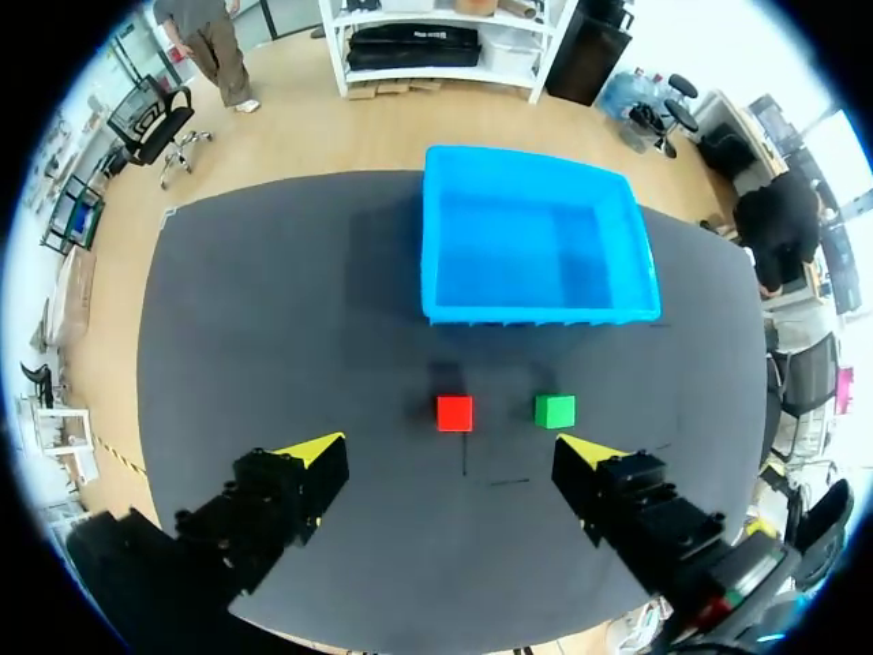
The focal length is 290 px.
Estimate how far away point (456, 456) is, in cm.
26.1
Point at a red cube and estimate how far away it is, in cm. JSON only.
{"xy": [453, 408], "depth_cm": 24.0}
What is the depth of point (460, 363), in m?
0.27
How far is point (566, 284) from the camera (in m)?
0.29
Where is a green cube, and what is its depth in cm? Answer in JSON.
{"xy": [555, 408], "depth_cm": 24.7}
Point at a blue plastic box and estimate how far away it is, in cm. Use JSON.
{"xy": [535, 238], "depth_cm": 29.7}
